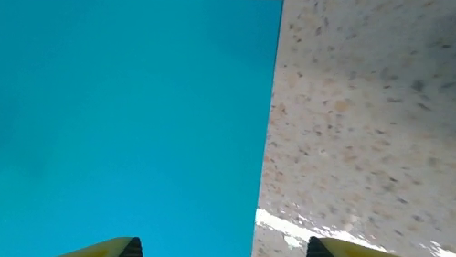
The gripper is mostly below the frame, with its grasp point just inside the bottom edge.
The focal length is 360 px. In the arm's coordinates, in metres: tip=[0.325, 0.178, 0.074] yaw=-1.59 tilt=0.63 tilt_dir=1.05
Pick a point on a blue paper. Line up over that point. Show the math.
Blue paper: at (113, 109)
Spot straight below the gripper: (311, 181)
Gap right in the picture ~ -0.097 m
Gap up in the picture ~ 0.025 m
Picture right, in the arm's axes = (cos(yaw), sin(yaw)) = (cos(-1.59), sin(-1.59)) = (-0.019, -1.000)
Picture up, in the arm's axes = (-sin(yaw), cos(yaw)) = (1.000, -0.019)
Move = gap right * picture right + gap up * picture up = -0.097 * (-0.019, -1.000) + 0.025 * (1.000, -0.019) = (0.027, 0.097) m
Target = tip + move = (0.325, 0.178) + (0.027, 0.097) = (0.352, 0.275) m
Length of the move = sqrt(0.027**2 + 0.097**2) = 0.101 m
Already lined up (within 0.02 m)? 0.101 >= 0.02, so no
